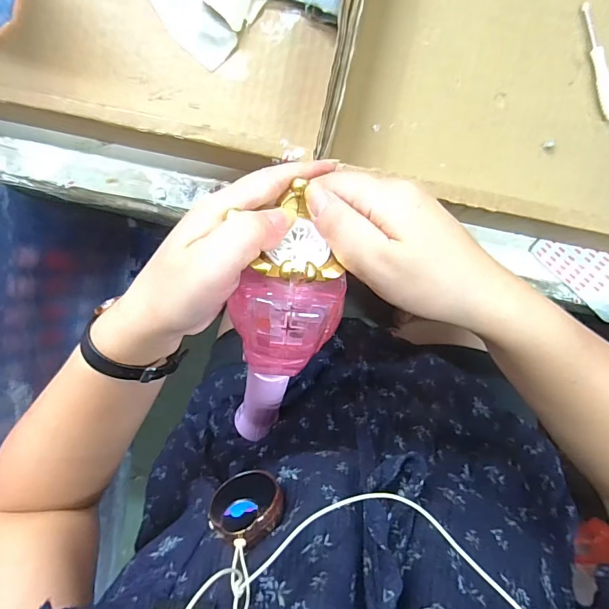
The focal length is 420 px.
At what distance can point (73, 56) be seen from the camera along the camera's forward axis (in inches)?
13.39

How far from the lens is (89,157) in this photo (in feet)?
1.137

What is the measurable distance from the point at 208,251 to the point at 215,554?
0.176 metres

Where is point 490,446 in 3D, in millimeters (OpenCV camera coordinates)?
(159, 121, 351)

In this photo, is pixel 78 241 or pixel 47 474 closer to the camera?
pixel 47 474

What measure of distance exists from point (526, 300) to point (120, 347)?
0.722 feet

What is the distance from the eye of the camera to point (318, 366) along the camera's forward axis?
48.4cm

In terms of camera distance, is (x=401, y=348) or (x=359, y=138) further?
(x=401, y=348)

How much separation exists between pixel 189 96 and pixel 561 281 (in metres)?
0.329

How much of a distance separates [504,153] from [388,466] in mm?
251

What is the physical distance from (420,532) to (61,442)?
22.7 centimetres

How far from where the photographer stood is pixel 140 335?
22.2cm

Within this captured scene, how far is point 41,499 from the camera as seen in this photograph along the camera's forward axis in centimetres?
26.3

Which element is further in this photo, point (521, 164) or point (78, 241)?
point (78, 241)

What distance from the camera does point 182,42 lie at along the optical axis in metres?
0.332

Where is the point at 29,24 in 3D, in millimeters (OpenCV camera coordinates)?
(-222, -226, 343)

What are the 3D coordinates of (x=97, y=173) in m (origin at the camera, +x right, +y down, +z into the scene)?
(-0.172, -0.108, 0.346)

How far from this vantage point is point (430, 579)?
0.219 m

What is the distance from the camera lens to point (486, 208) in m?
0.282

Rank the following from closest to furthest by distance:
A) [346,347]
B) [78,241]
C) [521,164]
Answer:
[521,164]
[78,241]
[346,347]

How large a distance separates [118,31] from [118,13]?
0.014m

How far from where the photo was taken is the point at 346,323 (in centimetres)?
51.0

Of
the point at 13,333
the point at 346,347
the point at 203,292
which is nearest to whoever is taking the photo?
the point at 203,292
